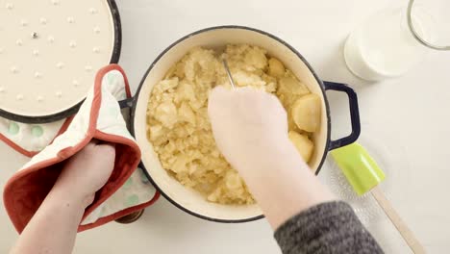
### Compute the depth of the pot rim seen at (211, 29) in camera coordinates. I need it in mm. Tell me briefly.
Around 859 mm.

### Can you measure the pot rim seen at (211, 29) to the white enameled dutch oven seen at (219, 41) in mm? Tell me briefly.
roughly 59 mm

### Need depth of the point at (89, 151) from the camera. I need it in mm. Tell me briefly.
Maybe 816 mm.

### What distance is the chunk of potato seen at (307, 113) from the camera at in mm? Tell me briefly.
Roughly 887 mm from the viewpoint.

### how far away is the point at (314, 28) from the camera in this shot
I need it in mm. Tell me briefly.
965 mm, roughly.

